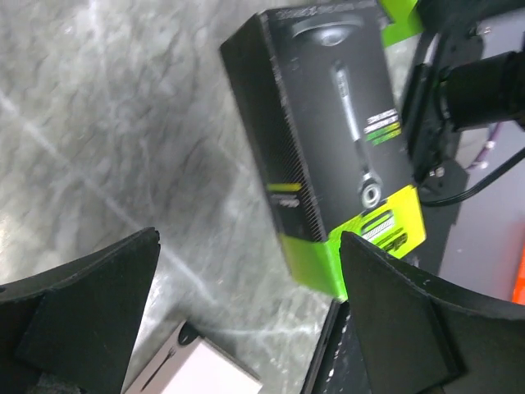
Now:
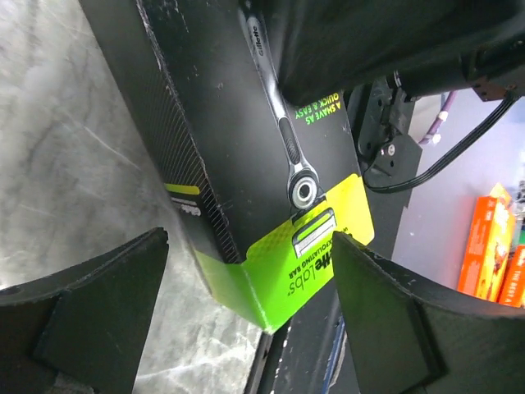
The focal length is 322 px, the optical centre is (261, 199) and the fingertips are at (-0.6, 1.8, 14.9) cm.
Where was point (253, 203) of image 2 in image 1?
[336, 199]
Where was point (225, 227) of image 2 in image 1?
[315, 215]
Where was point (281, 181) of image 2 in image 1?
[355, 185]
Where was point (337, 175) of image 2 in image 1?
[396, 184]
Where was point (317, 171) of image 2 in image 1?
[380, 181]
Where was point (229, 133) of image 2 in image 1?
[322, 147]
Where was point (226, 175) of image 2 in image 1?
[319, 176]
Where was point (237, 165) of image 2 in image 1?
[326, 170]
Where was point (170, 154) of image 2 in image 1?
[277, 161]
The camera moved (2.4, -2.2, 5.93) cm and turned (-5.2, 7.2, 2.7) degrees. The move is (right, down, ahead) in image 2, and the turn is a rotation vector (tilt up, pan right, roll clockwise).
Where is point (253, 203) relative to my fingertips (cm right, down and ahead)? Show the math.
In image 1: (336, 199)
Lens distortion: small
Without the rotation = (336, 199) rotated by (5.2, -7.2, -2.7) degrees = (294, 167)
Parallax in x = 294 - 253 = 41 px
Pixels from centre = 294 - 261 = 33 px
Depth = (focal length * move right - pixels from centre * move ahead) / parallax = (322 * 2.4 - 33 * 5.93) / 41 = (772.8 - 195.69) / 41 = 577.11 / 41 = 14.1 cm
Right of the camera = (x - centre x) * depth / focal length = (253 - 261) * 14.1 / 322 = -0.4 cm
Down from the camera = (y - centre y) * depth / focal length = (203 - 199) * 14.1 / 322 = 0.2 cm
From the fingertips = (right, down, depth) - fingertips = (-0.4, 0.2, 14.1) - (-0.6, 1.8, 14.9) = (0.2, -1.6, -0.8) cm
Would closing now pinch that exact spot? maybe
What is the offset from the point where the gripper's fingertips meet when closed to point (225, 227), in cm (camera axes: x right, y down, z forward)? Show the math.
In image 1: (315, 215)
Lens distortion: small
Without the rotation = (315, 215) rotated by (5.2, -7.2, -2.7) degrees = (274, 184)
Parallax in x = 274 - 225 = 49 px
Pixels from centre = 274 - 261 = 13 px
Depth = (focal length * move right - pixels from centre * move ahead) / parallax = (322 * 2.4 - 13 * 5.93) / 49 = (772.8 - 77.09) / 49 = 695.71 / 49 = 14.2 cm
Right of the camera = (x - centre x) * depth / focal length = (225 - 261) * 14.2 / 322 = -1.6 cm
Down from the camera = (y - centre y) * depth / focal length = (227 - 199) * 14.2 / 322 = 1.2 cm
From the fingertips = (right, down, depth) - fingertips = (-1.6, 1.2, 14.2) - (-0.6, 1.8, 14.9) = (-1.0, -0.6, -0.7) cm
Would closing now pinch that exact spot? yes
